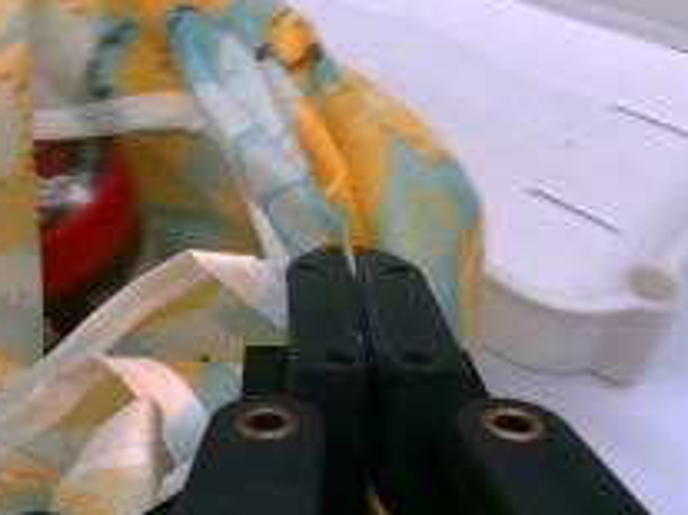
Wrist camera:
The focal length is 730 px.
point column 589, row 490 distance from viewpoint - 0.064 m
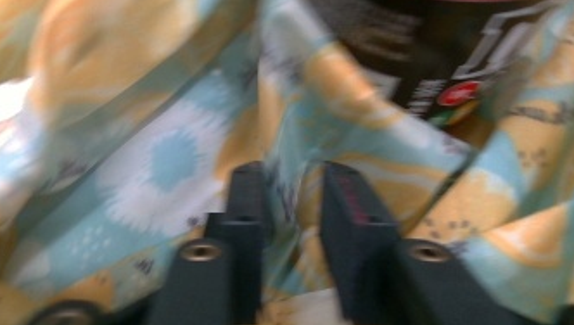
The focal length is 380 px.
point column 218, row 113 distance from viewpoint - 0.106 m
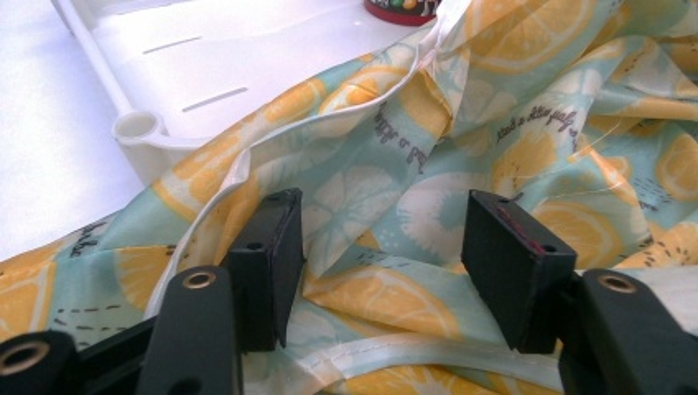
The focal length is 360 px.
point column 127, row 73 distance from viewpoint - 0.197 m
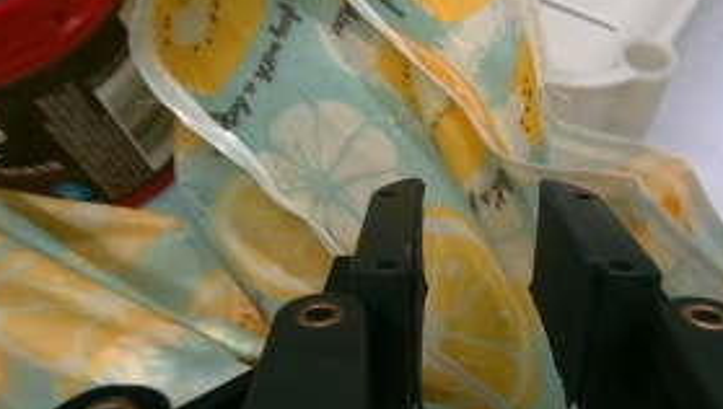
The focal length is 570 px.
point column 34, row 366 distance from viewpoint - 0.123 m
